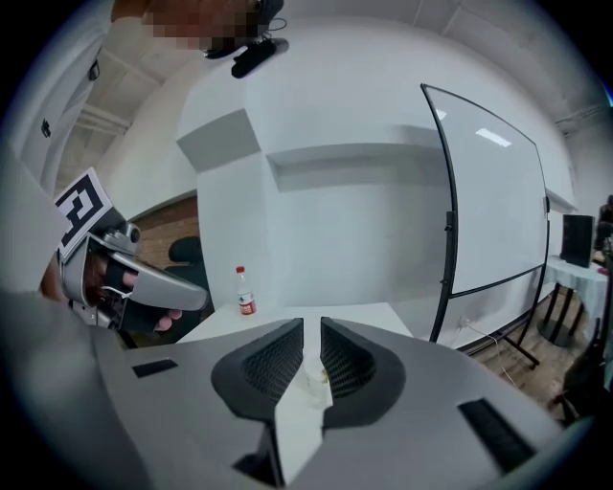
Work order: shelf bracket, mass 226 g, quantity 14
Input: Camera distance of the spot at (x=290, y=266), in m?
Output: 0.783 m
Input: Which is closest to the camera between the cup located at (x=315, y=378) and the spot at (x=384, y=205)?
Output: The cup located at (x=315, y=378)
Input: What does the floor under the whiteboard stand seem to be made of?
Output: The floor seems to be made of wood or wood-look planks.
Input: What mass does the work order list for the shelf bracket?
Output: 226 g
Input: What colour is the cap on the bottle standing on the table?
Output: The bottle's cap is red.
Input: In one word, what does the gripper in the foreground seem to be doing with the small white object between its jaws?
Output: Grasping
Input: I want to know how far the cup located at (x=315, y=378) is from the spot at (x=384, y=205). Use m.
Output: 0.756 m
